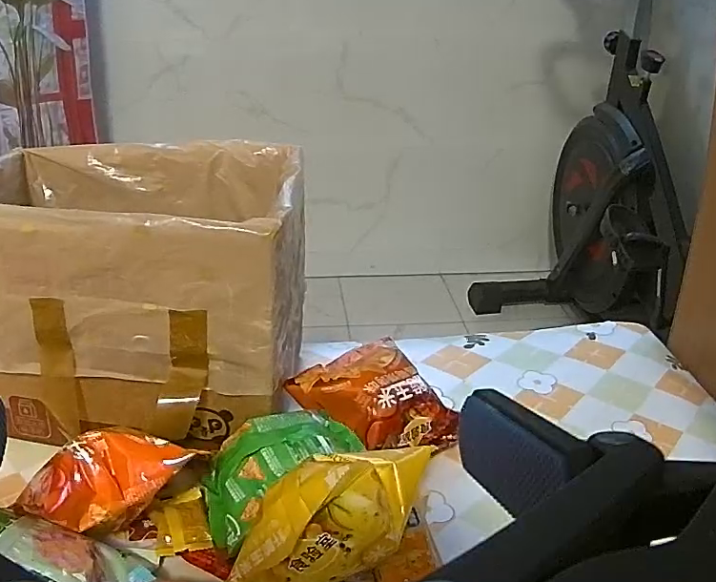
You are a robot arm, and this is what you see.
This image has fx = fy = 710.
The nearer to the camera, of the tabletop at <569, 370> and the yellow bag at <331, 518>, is the yellow bag.
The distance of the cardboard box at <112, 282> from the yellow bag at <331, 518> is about 231 millimetres.
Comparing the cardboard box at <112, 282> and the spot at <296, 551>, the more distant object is the cardboard box at <112, 282>.
